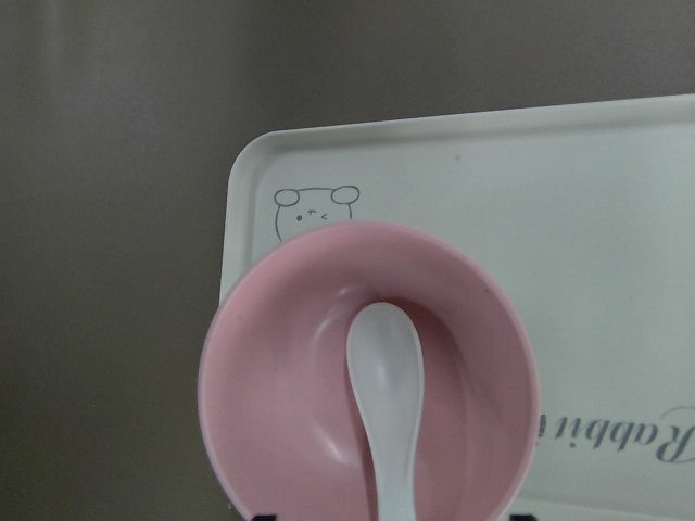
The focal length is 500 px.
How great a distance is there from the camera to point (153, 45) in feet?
1.286

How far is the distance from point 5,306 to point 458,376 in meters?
0.367

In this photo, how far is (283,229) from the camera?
33.3 centimetres

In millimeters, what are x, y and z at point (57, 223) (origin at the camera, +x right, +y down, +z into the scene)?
(-232, -29, 399)

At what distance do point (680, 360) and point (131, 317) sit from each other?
1.124 feet

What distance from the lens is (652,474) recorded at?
249 mm

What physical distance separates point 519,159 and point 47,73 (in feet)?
1.288

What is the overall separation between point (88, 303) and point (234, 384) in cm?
20.8

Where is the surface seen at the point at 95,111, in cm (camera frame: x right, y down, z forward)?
(-20.3, -11.8, 40.2)

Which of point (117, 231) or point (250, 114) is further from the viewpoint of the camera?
point (117, 231)

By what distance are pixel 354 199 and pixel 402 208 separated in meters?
0.032

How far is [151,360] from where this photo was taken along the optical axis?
1.159ft

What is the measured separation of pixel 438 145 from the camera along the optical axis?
307 millimetres

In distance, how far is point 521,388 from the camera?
0.202 meters

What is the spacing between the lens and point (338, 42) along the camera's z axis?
1.117 ft

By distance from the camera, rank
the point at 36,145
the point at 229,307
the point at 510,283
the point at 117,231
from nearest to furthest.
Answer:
the point at 229,307 → the point at 510,283 → the point at 117,231 → the point at 36,145

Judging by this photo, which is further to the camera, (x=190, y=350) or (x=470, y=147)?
(x=190, y=350)

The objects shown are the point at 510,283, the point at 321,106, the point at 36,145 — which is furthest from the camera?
the point at 36,145

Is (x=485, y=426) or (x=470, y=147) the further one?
(x=470, y=147)

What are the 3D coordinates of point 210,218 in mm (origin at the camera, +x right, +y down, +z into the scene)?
(-98, -28, 354)

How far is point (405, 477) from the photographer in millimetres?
237

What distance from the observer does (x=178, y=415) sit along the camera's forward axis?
0.340 m

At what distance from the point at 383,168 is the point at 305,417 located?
15.7 cm
